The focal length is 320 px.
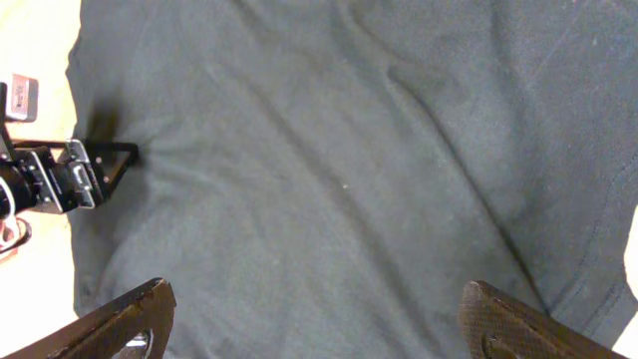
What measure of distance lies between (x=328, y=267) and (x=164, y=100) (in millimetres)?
255

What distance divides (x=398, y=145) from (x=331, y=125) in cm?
6.0

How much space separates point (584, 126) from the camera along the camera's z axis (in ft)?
0.673

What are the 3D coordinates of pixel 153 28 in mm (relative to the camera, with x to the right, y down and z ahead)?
(-184, -169, 363)

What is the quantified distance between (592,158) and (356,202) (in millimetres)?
161

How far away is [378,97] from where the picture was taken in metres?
0.260

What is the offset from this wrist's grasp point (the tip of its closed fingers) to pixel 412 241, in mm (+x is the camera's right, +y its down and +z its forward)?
(75, 15, 158)

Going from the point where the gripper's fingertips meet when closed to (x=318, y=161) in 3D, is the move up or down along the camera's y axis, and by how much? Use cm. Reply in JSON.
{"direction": "up", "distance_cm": 5.0}

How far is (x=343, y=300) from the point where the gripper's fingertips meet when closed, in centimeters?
19.9

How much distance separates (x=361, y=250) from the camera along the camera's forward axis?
0.888 ft

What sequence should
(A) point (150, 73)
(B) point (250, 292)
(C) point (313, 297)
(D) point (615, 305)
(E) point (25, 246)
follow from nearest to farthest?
(D) point (615, 305), (C) point (313, 297), (B) point (250, 292), (A) point (150, 73), (E) point (25, 246)

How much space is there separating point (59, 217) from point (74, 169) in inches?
8.46

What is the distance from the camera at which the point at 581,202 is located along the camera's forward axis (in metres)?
0.208

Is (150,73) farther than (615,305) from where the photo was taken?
Yes

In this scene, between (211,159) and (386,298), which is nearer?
(386,298)

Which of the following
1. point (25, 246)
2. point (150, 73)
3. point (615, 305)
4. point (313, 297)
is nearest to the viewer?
point (615, 305)

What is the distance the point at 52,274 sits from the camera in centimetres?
46.8

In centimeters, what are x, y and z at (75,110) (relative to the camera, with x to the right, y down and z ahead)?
(-32.3, -9.1, 43.0)

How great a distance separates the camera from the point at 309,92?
0.285 m

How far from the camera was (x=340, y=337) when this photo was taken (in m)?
0.282

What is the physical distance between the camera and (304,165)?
0.950ft

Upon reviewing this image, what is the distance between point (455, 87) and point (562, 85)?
2.57 inches

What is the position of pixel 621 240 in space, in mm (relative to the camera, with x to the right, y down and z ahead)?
(190, 39, 200)

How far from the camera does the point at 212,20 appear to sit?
12.85 inches

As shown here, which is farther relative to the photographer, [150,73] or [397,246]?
[150,73]

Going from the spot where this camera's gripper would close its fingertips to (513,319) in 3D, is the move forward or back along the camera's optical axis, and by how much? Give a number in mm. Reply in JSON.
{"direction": "back", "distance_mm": 24}

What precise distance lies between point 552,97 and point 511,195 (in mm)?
70
